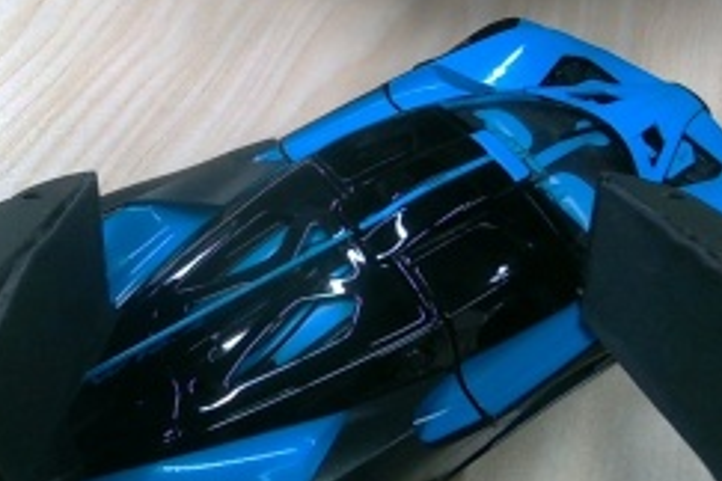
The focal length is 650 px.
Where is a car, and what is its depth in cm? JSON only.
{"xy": [346, 268], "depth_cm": 9.9}
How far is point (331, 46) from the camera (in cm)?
17.5
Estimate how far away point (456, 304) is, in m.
0.10
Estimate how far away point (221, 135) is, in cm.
15.6
